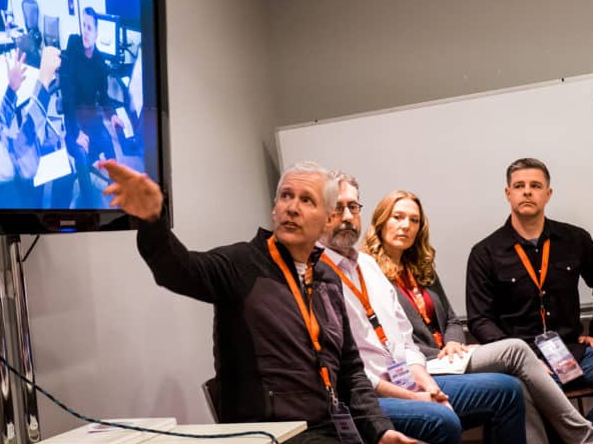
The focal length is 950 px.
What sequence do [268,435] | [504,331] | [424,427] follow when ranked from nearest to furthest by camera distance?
1. [268,435]
2. [424,427]
3. [504,331]

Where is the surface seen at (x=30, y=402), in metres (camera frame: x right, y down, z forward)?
(-0.72, 0.49, 2.54)

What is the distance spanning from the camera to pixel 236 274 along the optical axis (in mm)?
2767

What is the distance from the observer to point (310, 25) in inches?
224

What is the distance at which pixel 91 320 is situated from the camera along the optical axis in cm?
355

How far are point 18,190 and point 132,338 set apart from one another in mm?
1512

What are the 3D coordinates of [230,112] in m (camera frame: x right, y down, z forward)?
(-0.35, -0.58, 5.01)

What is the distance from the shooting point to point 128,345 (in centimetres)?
380

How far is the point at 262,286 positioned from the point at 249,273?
6cm

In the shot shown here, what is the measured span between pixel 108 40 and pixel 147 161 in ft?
1.30

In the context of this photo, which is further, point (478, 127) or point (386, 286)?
point (478, 127)

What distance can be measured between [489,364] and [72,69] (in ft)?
7.28

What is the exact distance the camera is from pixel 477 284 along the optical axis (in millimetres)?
4575

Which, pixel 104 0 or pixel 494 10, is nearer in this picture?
pixel 104 0

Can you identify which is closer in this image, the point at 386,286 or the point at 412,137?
the point at 386,286

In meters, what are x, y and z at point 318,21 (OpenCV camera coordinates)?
(0.13, -1.21, 5.67)

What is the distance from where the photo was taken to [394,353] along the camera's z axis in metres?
3.64

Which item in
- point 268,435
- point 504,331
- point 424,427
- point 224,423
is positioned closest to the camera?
point 268,435

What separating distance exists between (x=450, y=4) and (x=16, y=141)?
3.54 metres

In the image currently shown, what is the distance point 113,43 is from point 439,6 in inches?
118

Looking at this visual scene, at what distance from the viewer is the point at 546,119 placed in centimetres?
490

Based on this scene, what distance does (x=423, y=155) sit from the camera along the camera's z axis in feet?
16.7

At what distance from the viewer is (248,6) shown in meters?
5.47
